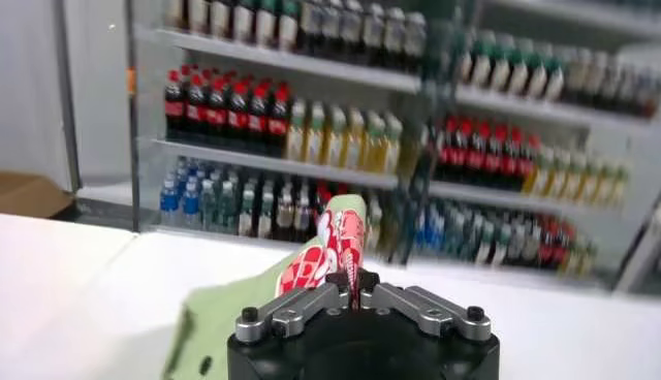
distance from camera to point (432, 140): 1.2 metres
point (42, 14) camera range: 1.6 metres
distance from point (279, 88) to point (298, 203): 0.4 metres
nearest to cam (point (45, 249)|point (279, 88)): point (45, 249)
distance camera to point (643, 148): 1.4 metres
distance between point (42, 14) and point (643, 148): 2.7 metres
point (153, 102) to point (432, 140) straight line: 1.0 metres
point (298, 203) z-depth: 1.3 metres
